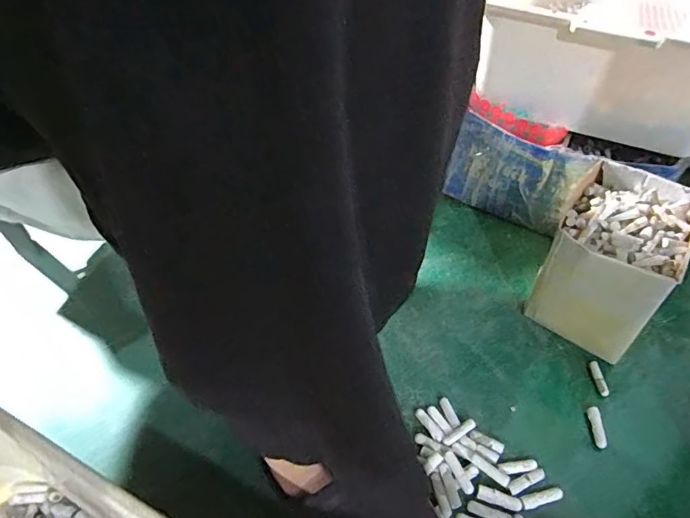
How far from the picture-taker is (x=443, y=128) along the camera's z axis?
0.13m

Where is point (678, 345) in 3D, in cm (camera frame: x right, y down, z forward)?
(35.1, 9.1, 44.3)

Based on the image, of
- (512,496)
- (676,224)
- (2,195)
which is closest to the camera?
(512,496)

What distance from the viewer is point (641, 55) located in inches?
15.47

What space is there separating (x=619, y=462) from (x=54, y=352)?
0.69 m

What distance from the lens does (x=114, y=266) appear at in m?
0.56

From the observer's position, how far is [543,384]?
0.42 m

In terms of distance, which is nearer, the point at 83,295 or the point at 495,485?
the point at 495,485

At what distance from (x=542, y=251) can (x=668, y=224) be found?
0.556 feet

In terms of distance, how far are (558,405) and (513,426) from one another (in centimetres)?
5.3

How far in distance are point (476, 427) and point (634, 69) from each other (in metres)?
0.37

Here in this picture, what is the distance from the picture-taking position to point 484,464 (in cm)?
36.3

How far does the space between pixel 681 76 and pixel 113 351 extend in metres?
0.60

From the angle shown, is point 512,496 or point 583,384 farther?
point 583,384

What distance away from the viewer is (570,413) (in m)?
0.40

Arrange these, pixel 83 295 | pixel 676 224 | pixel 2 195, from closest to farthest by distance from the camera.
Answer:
pixel 676 224 < pixel 2 195 < pixel 83 295

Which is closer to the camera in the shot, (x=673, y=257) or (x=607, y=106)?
(x=673, y=257)

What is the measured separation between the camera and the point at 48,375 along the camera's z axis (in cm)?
62.2

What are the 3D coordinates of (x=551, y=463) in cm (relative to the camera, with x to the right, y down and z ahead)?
(17.6, 17.3, 36.8)

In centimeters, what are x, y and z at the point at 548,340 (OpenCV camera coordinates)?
(21.2, 8.4, 44.9)

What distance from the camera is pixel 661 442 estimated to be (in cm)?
37.5

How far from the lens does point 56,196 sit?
43.6 centimetres

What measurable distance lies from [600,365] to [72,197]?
1.722 feet
